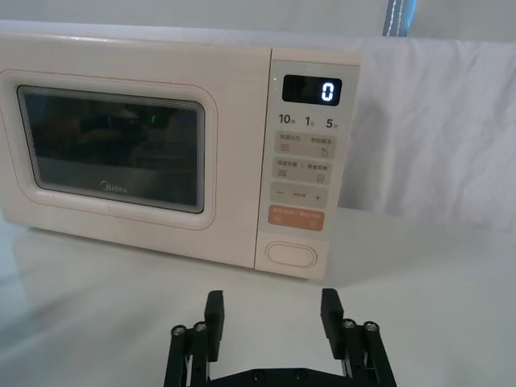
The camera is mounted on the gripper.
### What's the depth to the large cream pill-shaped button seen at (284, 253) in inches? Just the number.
14.2

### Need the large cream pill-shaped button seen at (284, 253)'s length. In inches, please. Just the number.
2.3

